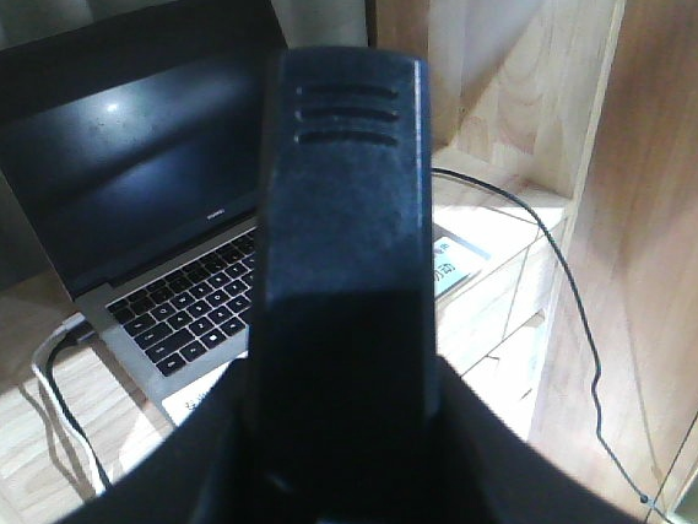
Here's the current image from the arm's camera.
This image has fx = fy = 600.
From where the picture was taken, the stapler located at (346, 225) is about 0.091 m away.
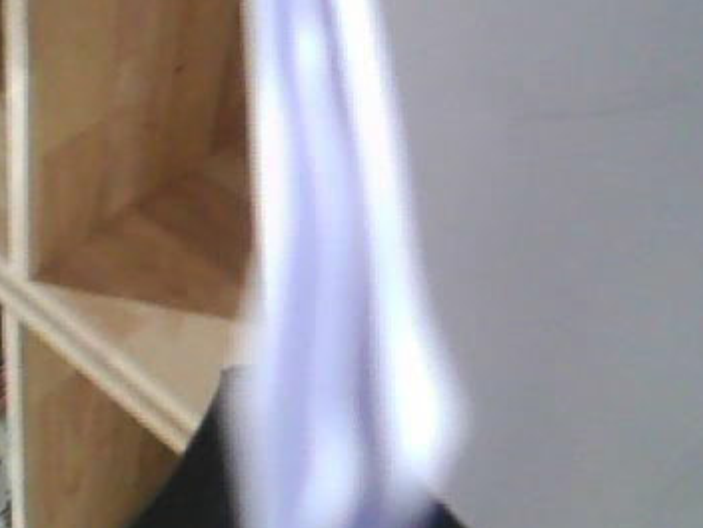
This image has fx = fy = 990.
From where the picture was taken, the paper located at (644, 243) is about 0.201 m away.
